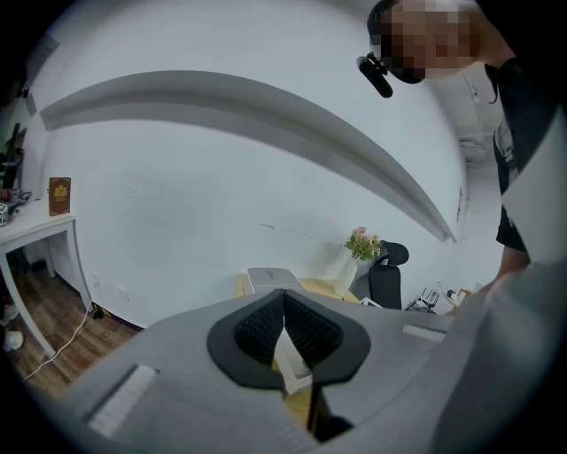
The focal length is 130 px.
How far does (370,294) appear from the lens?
678 mm

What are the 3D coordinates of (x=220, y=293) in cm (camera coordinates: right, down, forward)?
(-34.4, 35.9, 62.1)

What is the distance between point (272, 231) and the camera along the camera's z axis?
634mm

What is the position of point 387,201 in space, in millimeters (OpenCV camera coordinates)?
(746, -173, 826)

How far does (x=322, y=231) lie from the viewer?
27.91 inches

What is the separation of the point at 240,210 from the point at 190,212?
22.6 cm

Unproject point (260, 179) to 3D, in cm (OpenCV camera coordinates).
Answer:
(-11.3, -20.6, 57.3)

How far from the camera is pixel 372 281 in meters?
0.705

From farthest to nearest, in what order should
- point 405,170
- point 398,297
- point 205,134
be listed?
point 398,297
point 405,170
point 205,134

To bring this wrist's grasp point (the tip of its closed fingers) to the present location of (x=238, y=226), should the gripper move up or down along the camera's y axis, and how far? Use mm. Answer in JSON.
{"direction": "up", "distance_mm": 48}

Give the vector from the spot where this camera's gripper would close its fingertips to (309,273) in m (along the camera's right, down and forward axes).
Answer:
(0.133, 0.226, 0.630)

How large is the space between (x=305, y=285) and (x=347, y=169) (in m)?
0.683

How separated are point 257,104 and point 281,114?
12.3cm

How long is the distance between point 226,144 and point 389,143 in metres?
0.819

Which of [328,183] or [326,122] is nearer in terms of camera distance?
[326,122]

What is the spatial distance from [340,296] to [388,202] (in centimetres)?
74.4

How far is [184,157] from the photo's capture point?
1.529 ft

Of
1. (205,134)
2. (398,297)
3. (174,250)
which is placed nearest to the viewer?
(205,134)

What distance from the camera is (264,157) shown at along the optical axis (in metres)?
0.559

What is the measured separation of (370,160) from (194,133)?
0.975 metres

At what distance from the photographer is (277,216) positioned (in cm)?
62.7

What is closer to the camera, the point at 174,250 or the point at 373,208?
the point at 174,250

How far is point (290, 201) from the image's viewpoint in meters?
0.629

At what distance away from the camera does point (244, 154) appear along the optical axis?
1.753 ft

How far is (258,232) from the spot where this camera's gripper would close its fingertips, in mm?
525

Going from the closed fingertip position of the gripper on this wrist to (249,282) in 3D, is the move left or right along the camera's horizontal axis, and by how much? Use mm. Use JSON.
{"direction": "left", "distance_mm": 137}

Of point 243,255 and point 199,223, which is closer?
point 199,223
